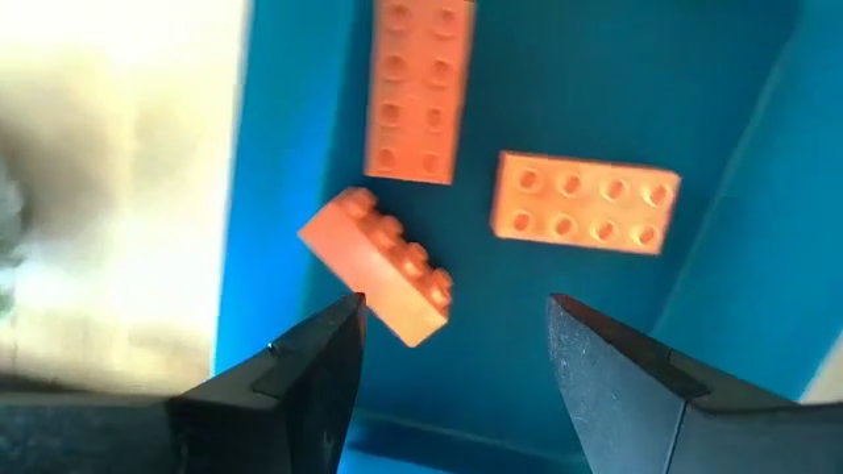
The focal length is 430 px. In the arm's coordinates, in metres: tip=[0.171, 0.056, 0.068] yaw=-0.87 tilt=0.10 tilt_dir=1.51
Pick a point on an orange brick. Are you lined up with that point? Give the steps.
Orange brick: pixel (581, 203)
Where the gripper would land: (461, 231)
Offset right in the image ≈ 0.045 m
Offset up in the image ≈ 0.017 m
Image right, in the arm's axes = (cos(yaw), sin(yaw)) = (cos(-0.87), sin(-0.87)) = (0.645, -0.764)
Image up, in the arm's axes = (-sin(yaw), cos(yaw)) = (0.764, 0.645)
Move = offset right × image right + offset up × image up = 0.045 × (0.645, -0.764) + 0.017 × (0.764, 0.645) = (0.042, -0.023) m
Goal = tip + move = (0.171, 0.056) + (0.042, -0.023) = (0.213, 0.033) m
Distance to move = √(0.042² + (-0.023)²) = 0.048 m
Lined up (within 0.02 m)? 0.048 ≥ 0.02, so no
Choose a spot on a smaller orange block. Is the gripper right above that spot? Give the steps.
Smaller orange block: pixel (352, 236)
Where the gripper would land: (461, 231)
Offset right in the image ≈ -0.040 m
Offset up in the image ≈ 0.007 m
Image right, in the arm's axes = (cos(yaw), sin(yaw)) = (cos(-0.87), sin(-0.87)) = (0.645, -0.764)
Image up, in the arm's axes = (-sin(yaw), cos(yaw)) = (0.764, 0.645)
Move = offset right × image right + offset up × image up = -0.040 × (0.645, -0.764) + 0.007 × (0.764, 0.645) = (-0.020, 0.035) m
Goal = tip + move = (0.171, 0.056) + (-0.020, 0.035) = (0.151, 0.091) m
Distance to move = √((-0.020)² + 0.035²) = 0.040 m
Lined up (within 0.02 m)? 0.040 ≥ 0.02, so no
